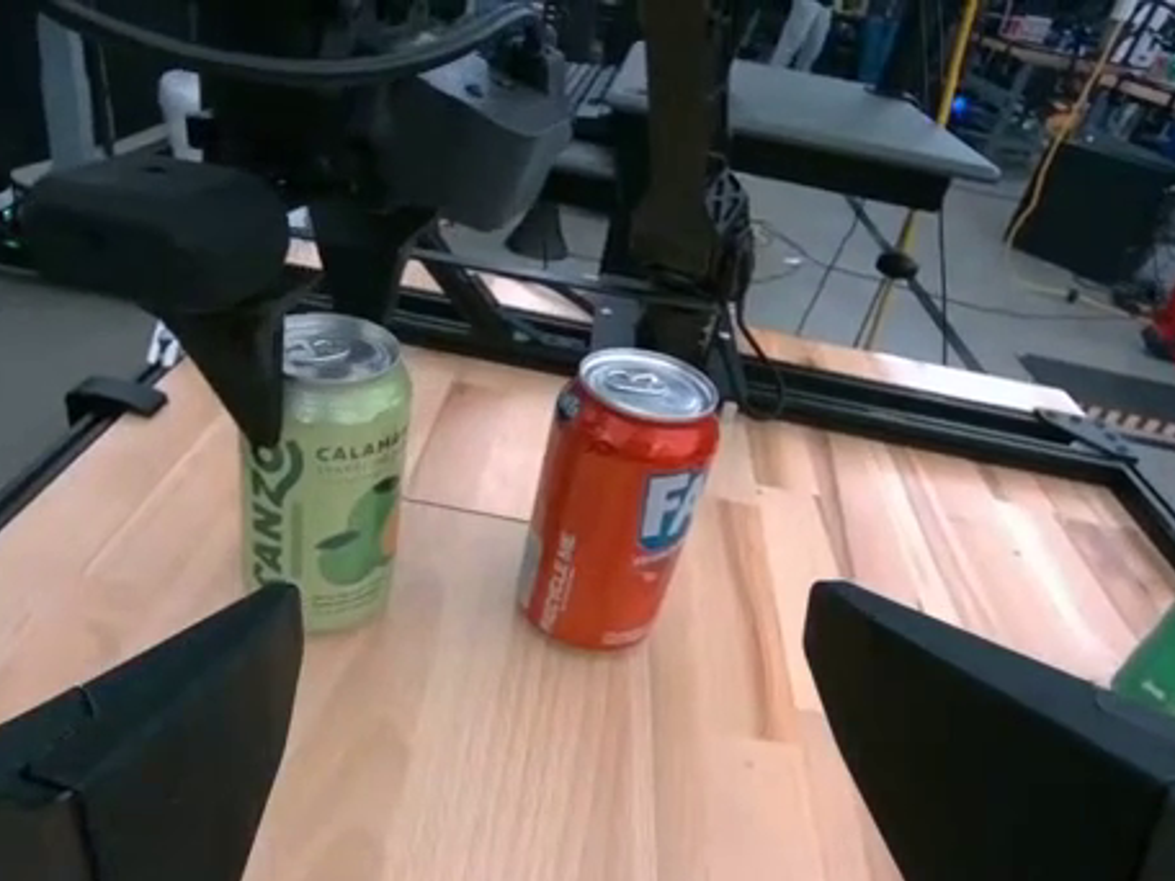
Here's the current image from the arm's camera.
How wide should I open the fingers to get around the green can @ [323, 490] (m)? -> 0.058 metres
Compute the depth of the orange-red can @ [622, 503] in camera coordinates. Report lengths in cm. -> 31.7 centimetres
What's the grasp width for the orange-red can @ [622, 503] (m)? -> 0.063 metres
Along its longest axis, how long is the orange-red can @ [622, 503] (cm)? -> 12.8 centimetres
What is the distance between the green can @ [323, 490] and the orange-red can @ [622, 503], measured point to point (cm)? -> 11.1 centimetres
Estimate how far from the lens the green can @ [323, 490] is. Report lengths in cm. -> 30.3 centimetres
